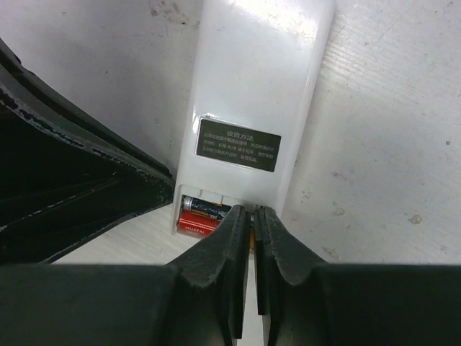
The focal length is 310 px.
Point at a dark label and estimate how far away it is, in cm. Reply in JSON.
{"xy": [238, 151], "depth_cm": 14.2}
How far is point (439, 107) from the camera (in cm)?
13.9
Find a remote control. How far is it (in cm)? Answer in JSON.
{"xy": [256, 86], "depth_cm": 13.4}
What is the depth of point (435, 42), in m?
0.13
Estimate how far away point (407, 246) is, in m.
0.16
